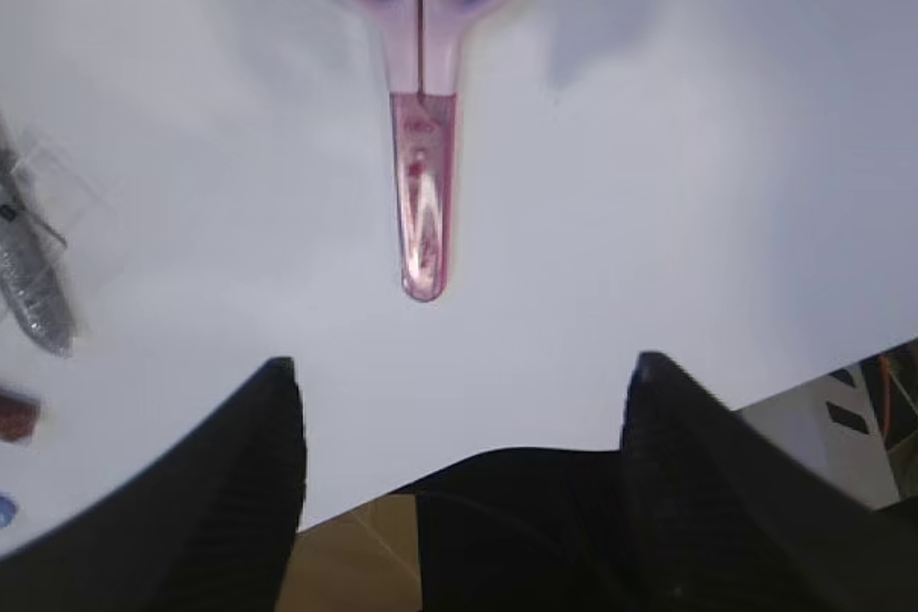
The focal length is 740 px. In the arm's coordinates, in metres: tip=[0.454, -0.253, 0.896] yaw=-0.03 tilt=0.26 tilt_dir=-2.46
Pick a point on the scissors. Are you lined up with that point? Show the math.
Scissors: pixel (418, 6)
Spot straight below the gripper: (526, 105)
Offset right in the picture ~ -0.030 m
Offset up in the picture ~ 0.026 m
Picture right, in the arm's axes = (cos(yaw), sin(yaw)) = (cos(-0.03), sin(-0.03)) = (1.000, -0.030)
Picture up, in the arm's axes = (-sin(yaw), cos(yaw)) = (0.030, 1.000)
Move = offset right * picture right + offset up * picture up = -0.030 * (1.000, -0.030) + 0.026 * (0.030, 1.000) = (-0.029, 0.027) m
New position = tip + move = (0.454, -0.253) + (-0.029, 0.027) = (0.425, -0.226) m
Length of the move = sqrt((-0.029)**2 + 0.027**2) = 0.040 m
Lined up (within 0.02 m)? 0.040 >= 0.02, so no
